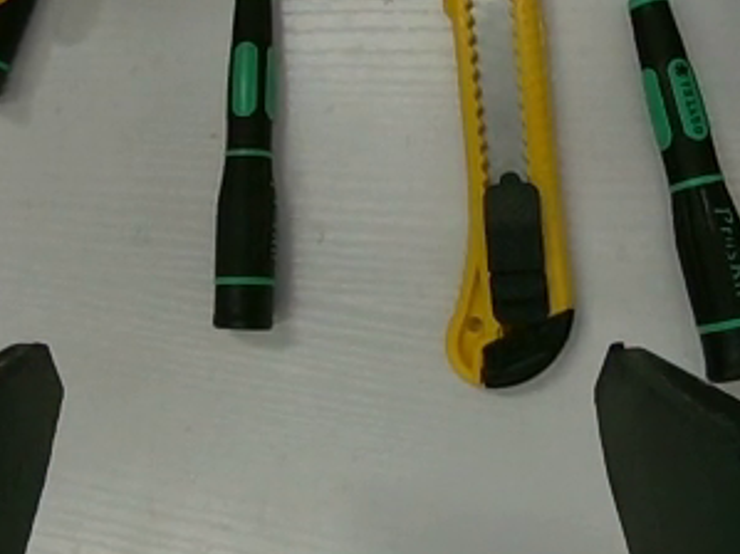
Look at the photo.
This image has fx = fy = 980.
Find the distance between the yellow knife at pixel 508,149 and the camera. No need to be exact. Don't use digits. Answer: Two hundred fifty-two millimetres.
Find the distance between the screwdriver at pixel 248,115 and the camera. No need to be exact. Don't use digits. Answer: Two hundred fifty-nine millimetres.
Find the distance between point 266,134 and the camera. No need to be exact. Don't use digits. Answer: Two hundred sixty-two millimetres.
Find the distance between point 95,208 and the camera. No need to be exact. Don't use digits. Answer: Two hundred eighty-two millimetres.
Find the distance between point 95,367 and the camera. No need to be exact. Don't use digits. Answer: Two hundred eighty-two millimetres.
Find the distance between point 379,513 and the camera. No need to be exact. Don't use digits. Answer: Two hundred sixty-four millimetres.
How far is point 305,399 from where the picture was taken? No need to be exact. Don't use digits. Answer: Two hundred sixty-eight millimetres.
